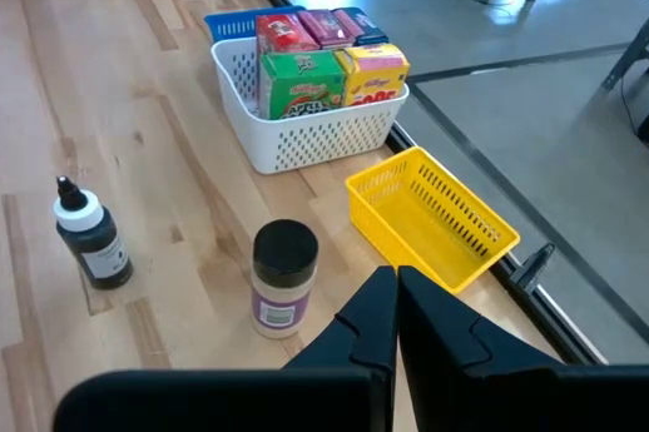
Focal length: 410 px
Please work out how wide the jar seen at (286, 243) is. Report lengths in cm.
Approx. 4.2 centimetres
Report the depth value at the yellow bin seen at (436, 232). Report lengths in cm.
Approx. 45.5 centimetres
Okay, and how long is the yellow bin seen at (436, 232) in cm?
Approx. 16.1 centimetres
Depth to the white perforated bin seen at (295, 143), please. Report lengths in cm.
Approx. 42.5 centimetres
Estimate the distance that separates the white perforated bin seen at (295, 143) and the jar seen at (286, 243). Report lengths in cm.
Approx. 17.4 centimetres
